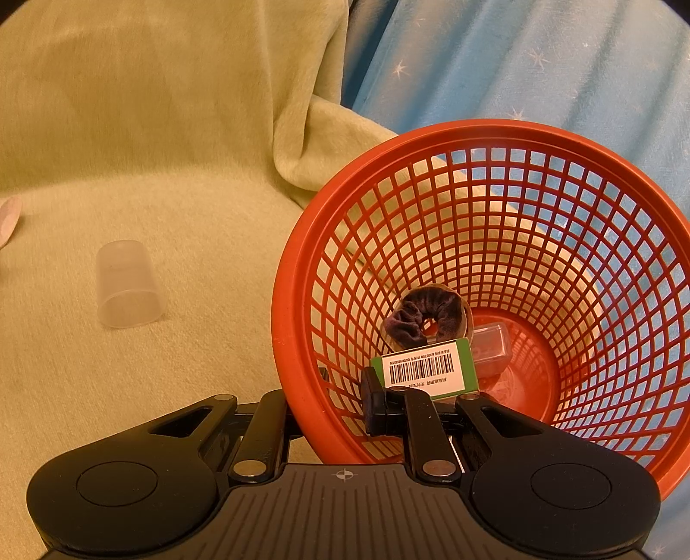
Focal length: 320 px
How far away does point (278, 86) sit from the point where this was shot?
0.464 m
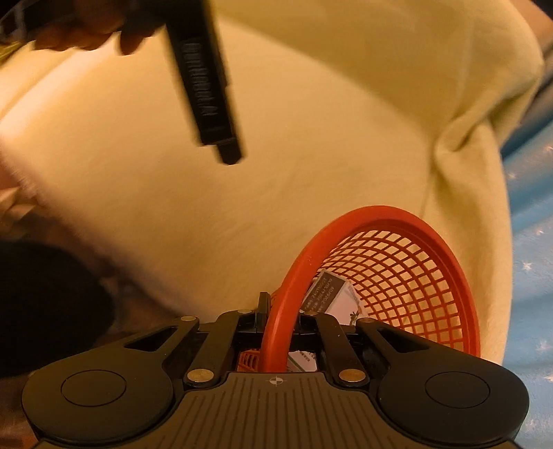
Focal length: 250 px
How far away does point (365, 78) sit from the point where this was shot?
0.461 m
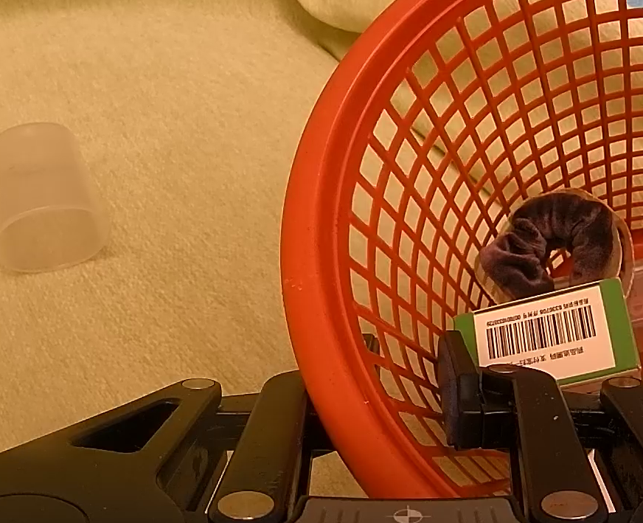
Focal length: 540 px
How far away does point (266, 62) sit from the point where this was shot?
0.473 m
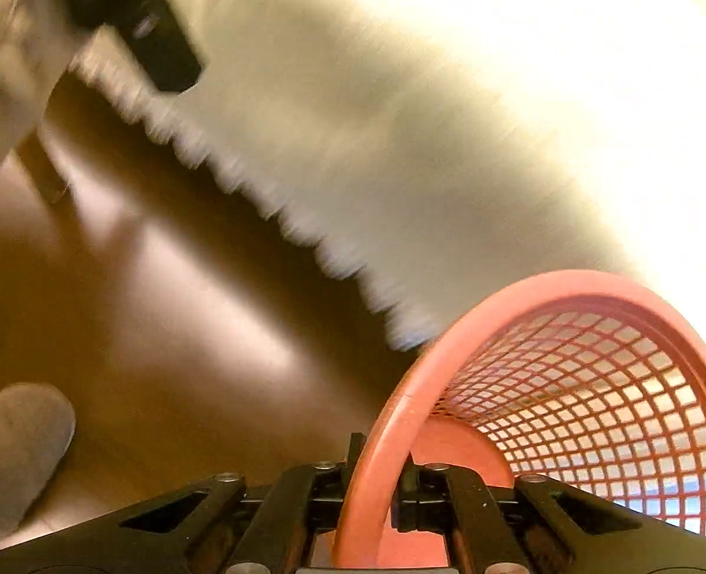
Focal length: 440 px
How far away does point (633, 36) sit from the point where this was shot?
0.212 m
